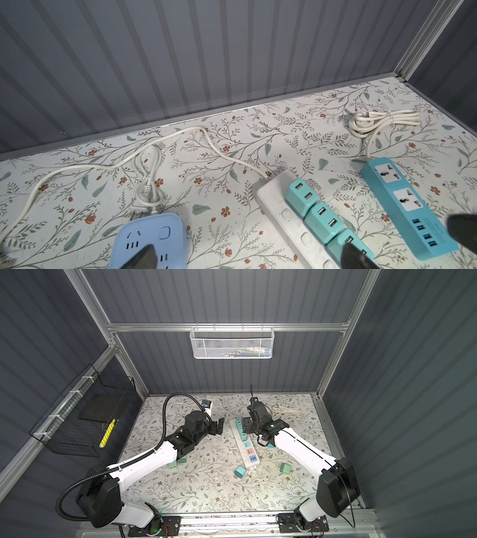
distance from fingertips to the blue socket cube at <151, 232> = 24.1 cm.
